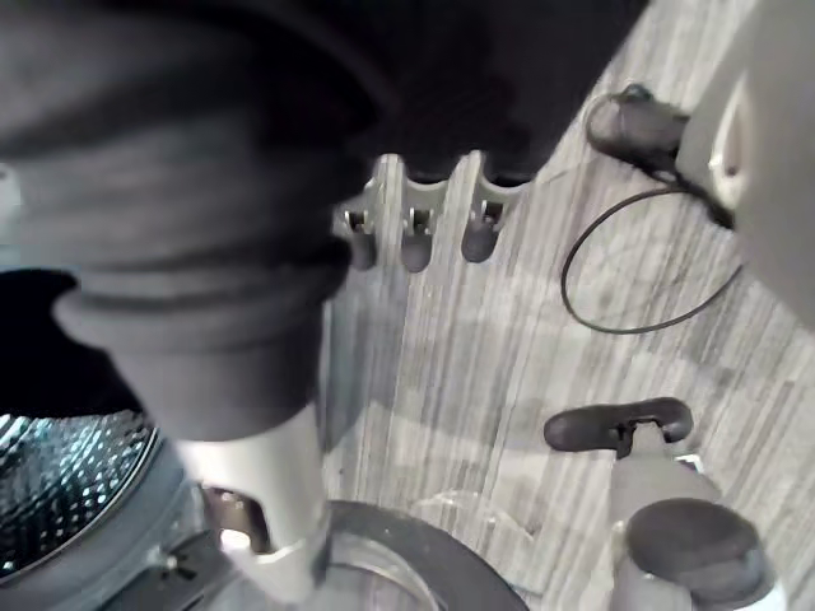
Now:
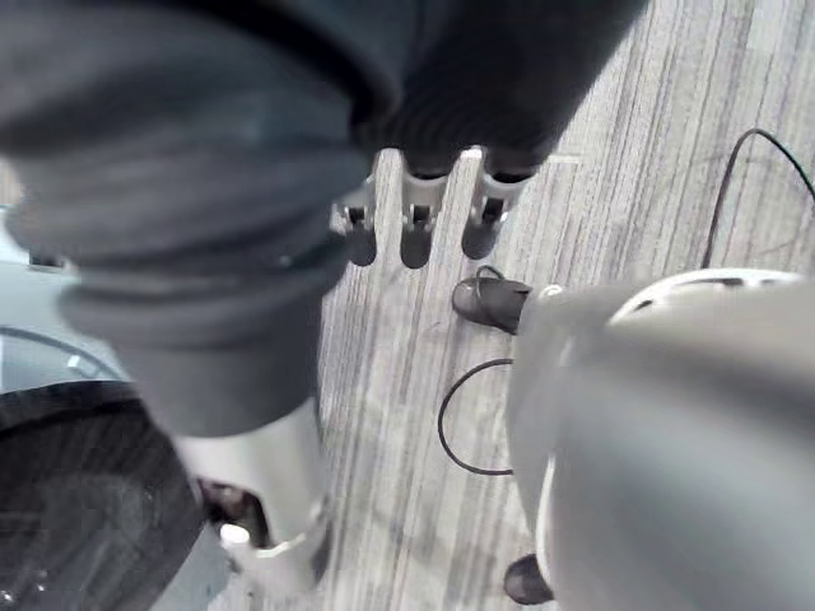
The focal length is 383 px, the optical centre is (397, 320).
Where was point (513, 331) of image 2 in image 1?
[657, 182]
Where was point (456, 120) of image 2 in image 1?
on the gripper
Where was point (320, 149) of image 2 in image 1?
on the gripper
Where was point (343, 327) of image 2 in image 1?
hidden
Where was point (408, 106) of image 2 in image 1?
on the gripper
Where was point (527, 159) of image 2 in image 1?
on the gripper
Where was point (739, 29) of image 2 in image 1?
out of view
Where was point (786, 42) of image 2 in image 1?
out of view
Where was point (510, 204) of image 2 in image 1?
on the gripper
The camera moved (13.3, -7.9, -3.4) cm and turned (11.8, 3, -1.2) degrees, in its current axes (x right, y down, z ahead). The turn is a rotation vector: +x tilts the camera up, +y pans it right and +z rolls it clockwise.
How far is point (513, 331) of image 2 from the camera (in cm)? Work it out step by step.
Match in image 1: (657, 182)
Lens distortion: small
With the camera's turn undone = (657, 182) rotated by (-11.8, -3, 1.2) degrees = (619, 274)
Shift in x = 619 - 513 = 106 px
Pixels from centre = 619 - 397 = 222 px
Depth = (focal length × move right - pixels from centre × move ahead) / shift = (383 × 13.3 - 222 × (-3.4)) / 106 = (5093.9 - (-754.8)) / 106 = 5848.7 / 106 = 55.2 cm
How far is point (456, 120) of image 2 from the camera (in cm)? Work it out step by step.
Match in image 1: it moves with the camera, so can't triangulate
Depth by eye ≈ 6.8 cm
